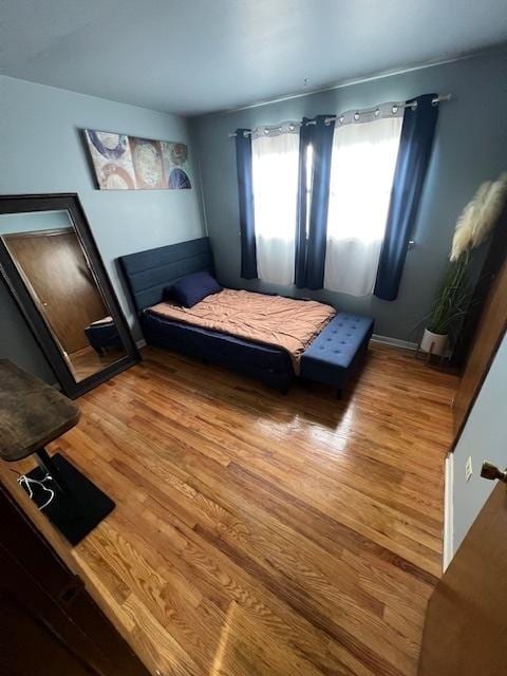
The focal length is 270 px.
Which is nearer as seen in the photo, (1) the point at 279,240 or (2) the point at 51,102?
(2) the point at 51,102

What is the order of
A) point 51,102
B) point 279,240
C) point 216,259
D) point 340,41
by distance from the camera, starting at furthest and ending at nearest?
point 216,259, point 279,240, point 51,102, point 340,41

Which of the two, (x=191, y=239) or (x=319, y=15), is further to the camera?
(x=191, y=239)

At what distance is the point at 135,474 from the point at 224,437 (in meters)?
0.62

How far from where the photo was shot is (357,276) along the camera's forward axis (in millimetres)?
2934

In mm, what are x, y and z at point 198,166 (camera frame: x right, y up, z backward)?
(-713, 2206, -3508)

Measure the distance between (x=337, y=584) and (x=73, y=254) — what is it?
9.83ft

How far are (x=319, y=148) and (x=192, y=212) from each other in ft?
5.70

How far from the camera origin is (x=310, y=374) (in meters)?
2.25

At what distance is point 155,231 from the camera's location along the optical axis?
3166 millimetres

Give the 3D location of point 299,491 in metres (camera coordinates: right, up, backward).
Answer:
(0.27, -0.92, -1.63)

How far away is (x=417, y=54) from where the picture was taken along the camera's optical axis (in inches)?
75.4

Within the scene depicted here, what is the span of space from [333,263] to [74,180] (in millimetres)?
2610

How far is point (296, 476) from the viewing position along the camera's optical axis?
5.61ft

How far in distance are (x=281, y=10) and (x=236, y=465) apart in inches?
101

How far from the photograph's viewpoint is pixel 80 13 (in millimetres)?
1306

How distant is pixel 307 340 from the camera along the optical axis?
95.2 inches

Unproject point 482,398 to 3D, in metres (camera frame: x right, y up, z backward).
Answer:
(1.21, -0.32, -1.44)

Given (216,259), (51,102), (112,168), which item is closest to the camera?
(51,102)

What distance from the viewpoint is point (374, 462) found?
1.78 metres

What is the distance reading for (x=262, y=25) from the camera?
1525 mm

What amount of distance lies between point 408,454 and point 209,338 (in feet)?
6.00

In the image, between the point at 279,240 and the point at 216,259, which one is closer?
the point at 279,240
